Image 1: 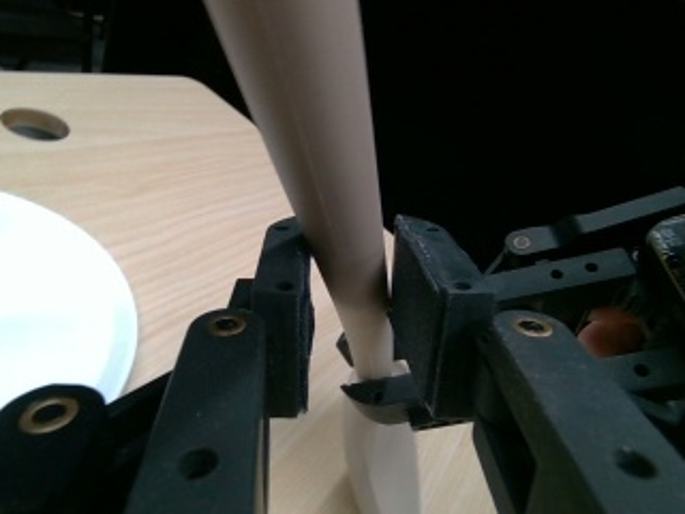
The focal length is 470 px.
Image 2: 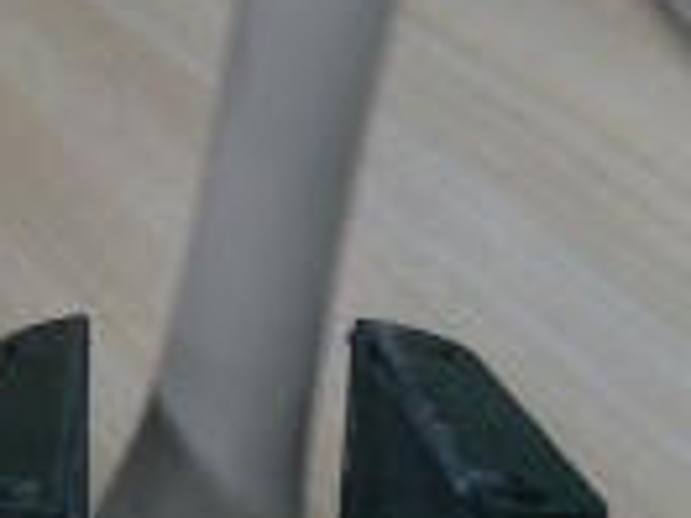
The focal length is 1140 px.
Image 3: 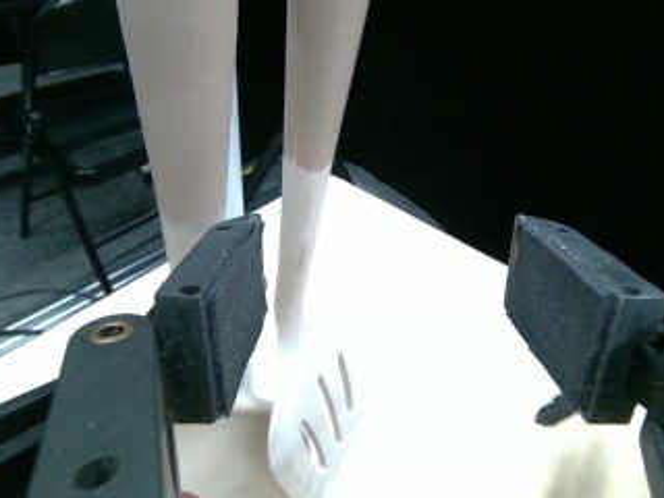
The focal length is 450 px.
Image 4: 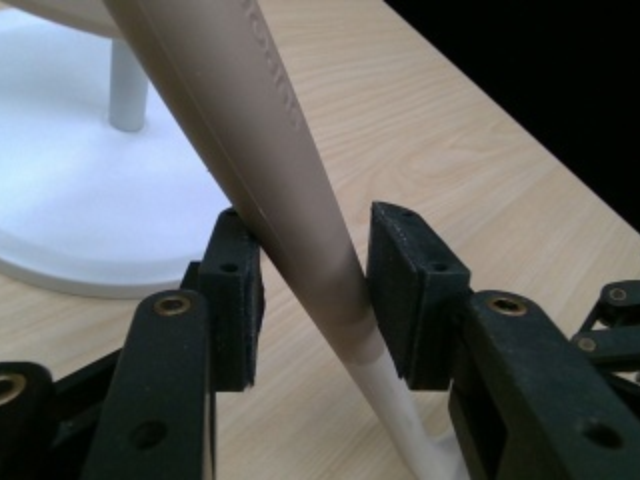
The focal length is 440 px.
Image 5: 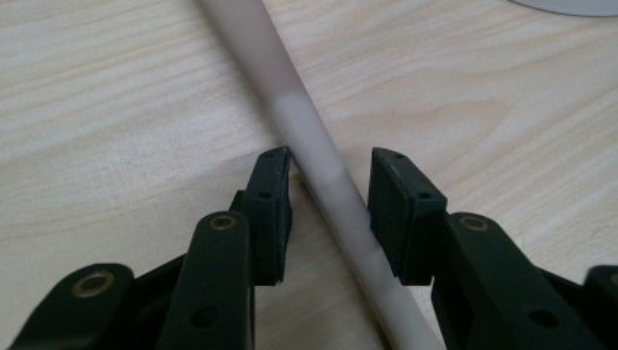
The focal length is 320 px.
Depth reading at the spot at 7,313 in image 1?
About 0.228 meters.
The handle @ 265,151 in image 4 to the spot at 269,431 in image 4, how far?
About 0.149 meters.
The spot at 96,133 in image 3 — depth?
About 1.077 meters.
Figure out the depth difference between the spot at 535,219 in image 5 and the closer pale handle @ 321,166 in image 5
About 0.026 meters.
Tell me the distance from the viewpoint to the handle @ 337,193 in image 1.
About 0.080 meters.
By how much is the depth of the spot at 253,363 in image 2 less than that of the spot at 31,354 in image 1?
0.046 meters.
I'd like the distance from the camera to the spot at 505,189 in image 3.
About 1.318 meters.
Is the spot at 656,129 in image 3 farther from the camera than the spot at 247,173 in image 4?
Yes.
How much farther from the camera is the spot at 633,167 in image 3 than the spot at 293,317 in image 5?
0.958 meters.
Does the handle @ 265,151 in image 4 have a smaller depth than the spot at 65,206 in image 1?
Yes.
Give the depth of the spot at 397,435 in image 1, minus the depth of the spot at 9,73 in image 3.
-1.178 meters.
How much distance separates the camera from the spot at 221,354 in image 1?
About 0.067 meters.
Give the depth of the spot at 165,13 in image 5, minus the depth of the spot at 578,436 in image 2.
-0.043 meters.
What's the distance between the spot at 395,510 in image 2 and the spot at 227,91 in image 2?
About 0.120 meters.
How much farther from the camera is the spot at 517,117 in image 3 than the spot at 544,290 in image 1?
1.041 meters.
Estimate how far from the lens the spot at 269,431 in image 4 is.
About 0.187 meters.
